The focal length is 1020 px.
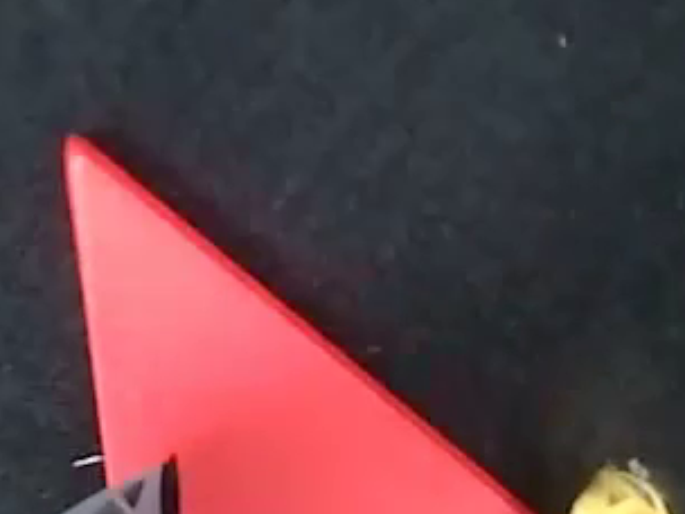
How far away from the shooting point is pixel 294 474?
12.4cm

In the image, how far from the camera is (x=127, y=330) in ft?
0.388

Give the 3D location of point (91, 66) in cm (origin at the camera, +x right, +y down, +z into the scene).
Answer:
(-2.7, -2.1, 11.1)

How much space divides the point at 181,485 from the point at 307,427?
0.017m

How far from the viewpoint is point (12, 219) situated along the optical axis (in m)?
0.115

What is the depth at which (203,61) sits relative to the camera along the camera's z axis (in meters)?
0.113

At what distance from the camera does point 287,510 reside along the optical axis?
12.5 cm

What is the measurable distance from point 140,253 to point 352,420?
0.033 metres

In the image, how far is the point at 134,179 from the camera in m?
0.116

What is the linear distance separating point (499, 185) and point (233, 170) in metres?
0.031

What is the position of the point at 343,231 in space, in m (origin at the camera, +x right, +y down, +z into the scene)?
(0.000, -0.003, 0.122)

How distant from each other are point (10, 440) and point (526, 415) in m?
0.065

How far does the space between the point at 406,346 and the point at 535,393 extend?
0.059ft

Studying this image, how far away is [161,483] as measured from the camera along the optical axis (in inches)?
4.62

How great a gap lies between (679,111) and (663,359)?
31 millimetres

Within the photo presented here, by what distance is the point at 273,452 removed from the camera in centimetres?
12.3

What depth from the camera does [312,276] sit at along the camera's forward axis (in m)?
0.123

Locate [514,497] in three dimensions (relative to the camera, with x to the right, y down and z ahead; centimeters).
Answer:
(2.3, 3.2, 13.7)
